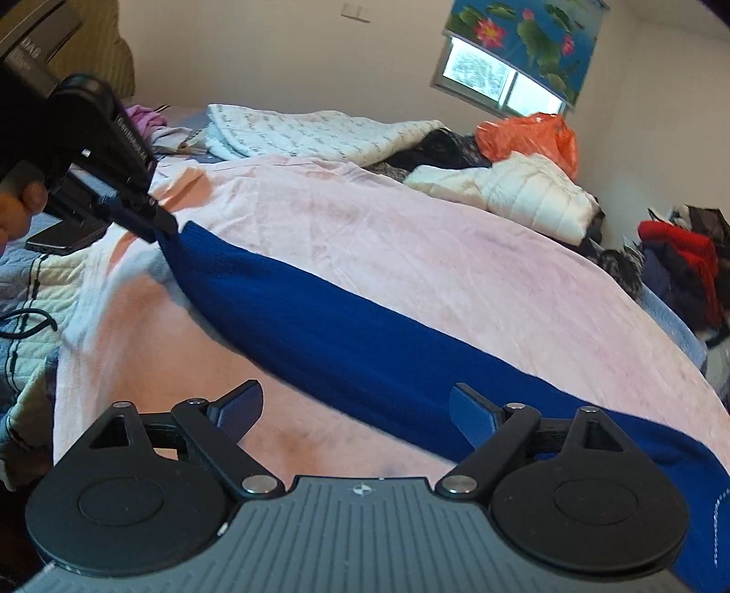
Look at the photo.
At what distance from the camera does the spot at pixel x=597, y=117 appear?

The estimated depth of the spot at pixel x=597, y=117 from the camera is 2.011 metres.

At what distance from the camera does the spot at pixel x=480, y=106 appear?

The estimated depth of the spot at pixel x=480, y=106 from the camera is 1.898 metres.

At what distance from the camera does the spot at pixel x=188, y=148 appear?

The estimated depth of the spot at pixel x=188, y=148 from the camera is 0.617 metres.

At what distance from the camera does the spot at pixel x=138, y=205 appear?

The estimated depth of the spot at pixel x=138, y=205 from the camera is 0.163 metres.

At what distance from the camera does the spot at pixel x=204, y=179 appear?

The estimated depth of the spot at pixel x=204, y=179 from the camera is 0.363 metres.

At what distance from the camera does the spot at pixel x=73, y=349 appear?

The estimated depth of the spot at pixel x=73, y=349 from the camera is 0.170 metres.

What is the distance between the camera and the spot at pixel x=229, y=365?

The spot at pixel x=229, y=365 is at a depth of 0.213 metres.

